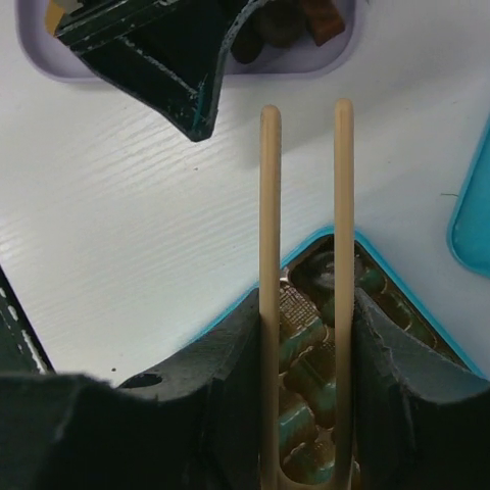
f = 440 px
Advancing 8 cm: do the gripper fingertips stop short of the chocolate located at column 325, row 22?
yes

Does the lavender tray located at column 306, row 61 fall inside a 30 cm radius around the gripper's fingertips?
yes

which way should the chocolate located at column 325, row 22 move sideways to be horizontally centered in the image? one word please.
left

